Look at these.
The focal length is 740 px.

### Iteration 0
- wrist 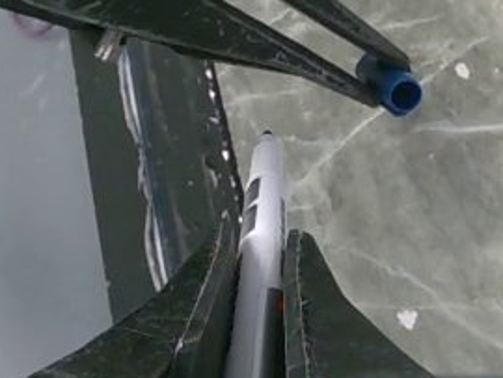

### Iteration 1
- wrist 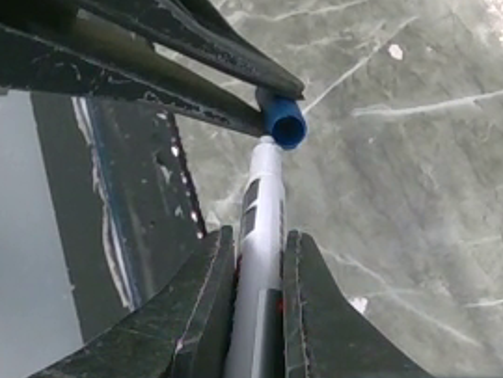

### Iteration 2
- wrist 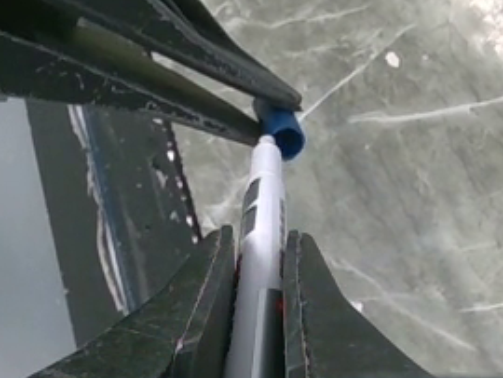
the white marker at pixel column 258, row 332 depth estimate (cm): 11.7
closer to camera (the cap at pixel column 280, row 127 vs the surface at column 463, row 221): cap at pixel column 280, row 127
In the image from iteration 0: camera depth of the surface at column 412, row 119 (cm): 31.7
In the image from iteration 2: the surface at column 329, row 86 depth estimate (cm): 32.5
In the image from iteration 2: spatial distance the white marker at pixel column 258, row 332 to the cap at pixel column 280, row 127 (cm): 10.3
